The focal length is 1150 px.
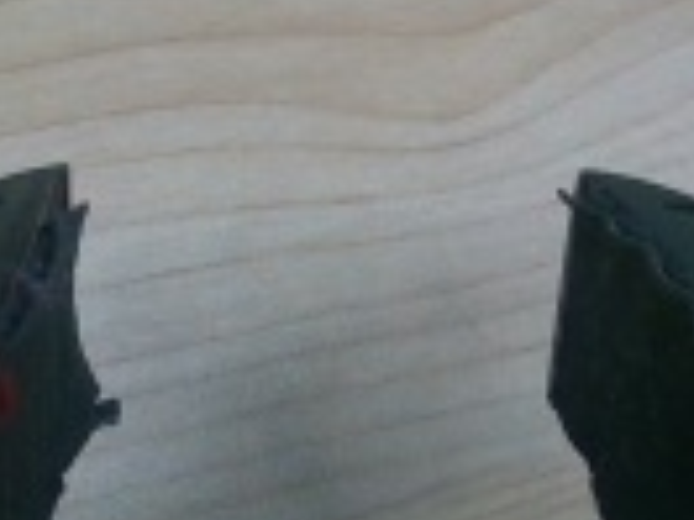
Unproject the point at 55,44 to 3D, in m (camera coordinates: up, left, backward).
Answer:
(0.031, 0.042, -0.159)

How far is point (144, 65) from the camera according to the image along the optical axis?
0.522ft

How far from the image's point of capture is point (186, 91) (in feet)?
0.517

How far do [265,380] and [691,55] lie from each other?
0.266 ft

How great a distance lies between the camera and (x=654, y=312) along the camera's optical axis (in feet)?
0.293

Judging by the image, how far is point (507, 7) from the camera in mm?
171

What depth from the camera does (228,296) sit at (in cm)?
14.3

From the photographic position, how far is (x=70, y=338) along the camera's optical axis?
0.093 meters

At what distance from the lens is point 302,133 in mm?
156

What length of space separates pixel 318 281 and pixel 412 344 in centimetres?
1.4

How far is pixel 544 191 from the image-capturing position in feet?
0.511

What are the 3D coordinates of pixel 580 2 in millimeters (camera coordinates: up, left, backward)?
(38, -34, -174)

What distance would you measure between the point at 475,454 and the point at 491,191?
0.037 meters

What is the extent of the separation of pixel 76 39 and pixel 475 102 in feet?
0.188

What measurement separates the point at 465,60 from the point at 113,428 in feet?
0.241

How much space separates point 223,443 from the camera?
0.133 metres

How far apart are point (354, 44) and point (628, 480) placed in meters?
0.088

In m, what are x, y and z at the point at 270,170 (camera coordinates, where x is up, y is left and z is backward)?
(0.012, 0.011, -0.153)
